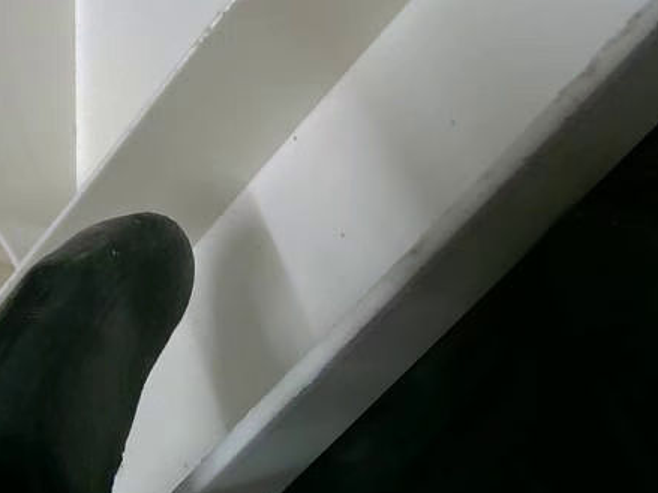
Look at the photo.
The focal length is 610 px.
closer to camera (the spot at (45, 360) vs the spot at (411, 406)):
The spot at (45, 360)
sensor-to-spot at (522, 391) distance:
0.09 m
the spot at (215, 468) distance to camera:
0.08 m
